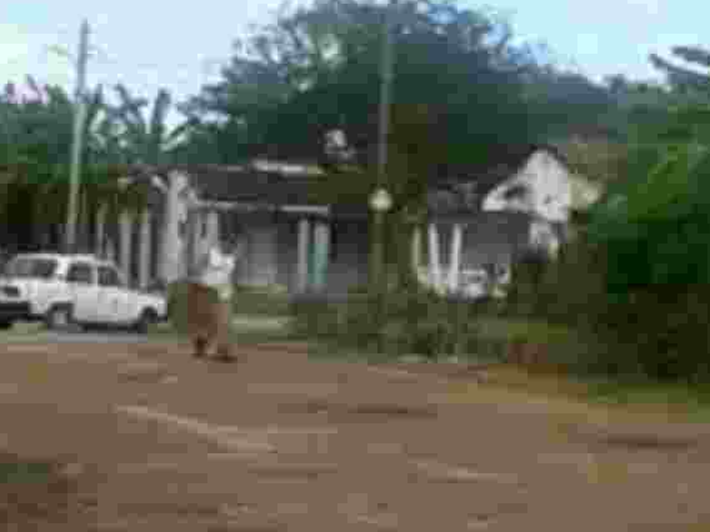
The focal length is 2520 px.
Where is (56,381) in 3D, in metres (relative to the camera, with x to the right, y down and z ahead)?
(-3.77, 1.46, 31.86)

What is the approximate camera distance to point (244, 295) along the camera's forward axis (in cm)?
7158

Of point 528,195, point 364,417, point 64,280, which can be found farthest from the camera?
point 528,195

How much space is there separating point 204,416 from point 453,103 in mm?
53789

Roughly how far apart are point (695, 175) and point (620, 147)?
12295 mm

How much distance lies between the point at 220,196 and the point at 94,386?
154 ft

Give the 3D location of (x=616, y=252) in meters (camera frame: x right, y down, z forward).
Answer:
(3.73, -0.19, 36.01)

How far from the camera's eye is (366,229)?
77019mm

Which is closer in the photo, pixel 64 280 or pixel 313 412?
pixel 313 412

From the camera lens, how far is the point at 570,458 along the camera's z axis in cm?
2281

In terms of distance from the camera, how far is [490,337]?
42145 millimetres

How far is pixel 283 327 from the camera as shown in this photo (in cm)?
5354

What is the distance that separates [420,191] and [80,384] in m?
45.0

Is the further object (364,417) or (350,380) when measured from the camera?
(350,380)

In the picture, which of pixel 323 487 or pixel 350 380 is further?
pixel 350 380

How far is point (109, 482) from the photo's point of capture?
19.2m

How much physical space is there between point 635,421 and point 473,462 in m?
7.21

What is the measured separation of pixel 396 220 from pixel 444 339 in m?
25.8

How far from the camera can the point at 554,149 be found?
76561 millimetres

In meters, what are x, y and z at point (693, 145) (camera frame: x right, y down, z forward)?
(5.36, -1.91, 40.07)

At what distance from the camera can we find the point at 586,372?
37918mm

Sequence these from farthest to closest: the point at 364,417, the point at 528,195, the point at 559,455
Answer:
1. the point at 528,195
2. the point at 364,417
3. the point at 559,455

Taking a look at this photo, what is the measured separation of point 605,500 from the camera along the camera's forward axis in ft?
61.9
